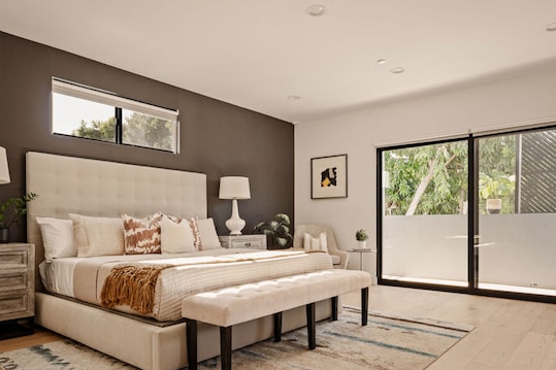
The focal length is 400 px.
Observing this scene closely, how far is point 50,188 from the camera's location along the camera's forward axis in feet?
12.2

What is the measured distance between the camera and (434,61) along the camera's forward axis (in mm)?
4090

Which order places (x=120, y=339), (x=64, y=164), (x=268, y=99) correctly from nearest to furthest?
1. (x=120, y=339)
2. (x=64, y=164)
3. (x=268, y=99)

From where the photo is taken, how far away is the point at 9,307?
311 centimetres

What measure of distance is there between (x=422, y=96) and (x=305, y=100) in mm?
1552

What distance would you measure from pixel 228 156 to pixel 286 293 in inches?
131

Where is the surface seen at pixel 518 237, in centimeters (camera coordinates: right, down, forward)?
(279, 61, 451)

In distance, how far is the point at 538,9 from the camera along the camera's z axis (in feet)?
9.95

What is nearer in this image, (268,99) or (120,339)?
(120,339)

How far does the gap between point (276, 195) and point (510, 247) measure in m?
3.33

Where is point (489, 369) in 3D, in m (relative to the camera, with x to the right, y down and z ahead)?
(1.30, 1.13, 2.37)

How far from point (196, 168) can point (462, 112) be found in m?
3.44

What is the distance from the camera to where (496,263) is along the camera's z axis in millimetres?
4650

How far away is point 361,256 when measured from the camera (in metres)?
5.51

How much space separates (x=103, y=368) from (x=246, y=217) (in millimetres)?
3502

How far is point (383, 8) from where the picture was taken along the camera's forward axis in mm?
3094

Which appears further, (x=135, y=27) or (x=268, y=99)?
(x=268, y=99)

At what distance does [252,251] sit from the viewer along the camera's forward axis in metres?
3.92

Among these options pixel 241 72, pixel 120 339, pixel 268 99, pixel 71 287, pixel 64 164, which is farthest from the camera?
pixel 268 99

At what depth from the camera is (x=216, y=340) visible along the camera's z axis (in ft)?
8.31

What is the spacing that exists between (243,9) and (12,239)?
2.78 m

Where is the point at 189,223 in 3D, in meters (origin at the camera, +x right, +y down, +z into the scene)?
(-0.95, 0.41, 4.30)

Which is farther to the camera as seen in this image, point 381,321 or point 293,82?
point 293,82
